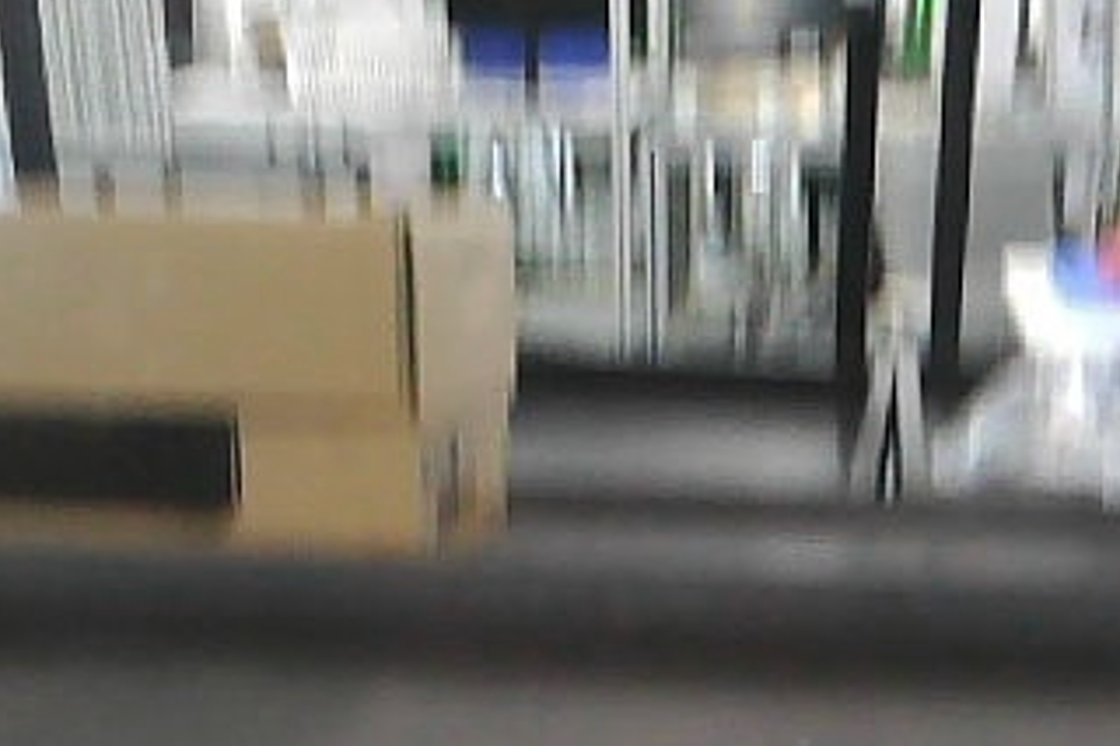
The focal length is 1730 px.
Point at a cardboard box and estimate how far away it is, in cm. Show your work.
Position in the image: (316, 365)
Opposite edges: (88, 529), (89, 214)
Apparent size = sqrt((89 - 88)^2 + (529 - 214)^2) = 315 px
True size ≈ 19.1 cm
Depth = focal length * true size / apparent size = 1730 * 19.1 / 315 = 104.9 cm
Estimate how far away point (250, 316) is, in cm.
102.7
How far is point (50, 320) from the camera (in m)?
1.038
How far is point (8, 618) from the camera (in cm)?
108.4
